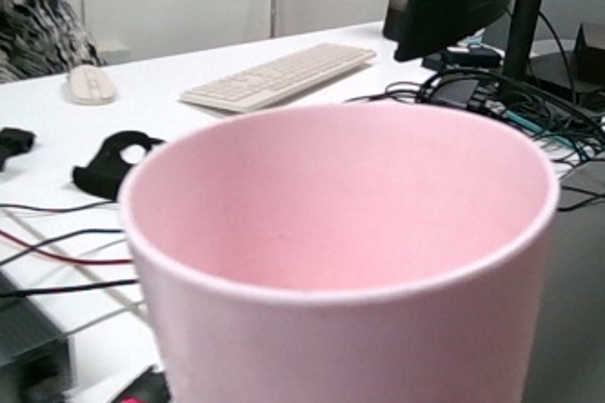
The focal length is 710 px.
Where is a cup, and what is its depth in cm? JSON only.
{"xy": [346, 305], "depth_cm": 8.3}
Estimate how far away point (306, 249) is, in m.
0.146
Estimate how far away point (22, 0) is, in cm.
133.6
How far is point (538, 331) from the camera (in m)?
0.696
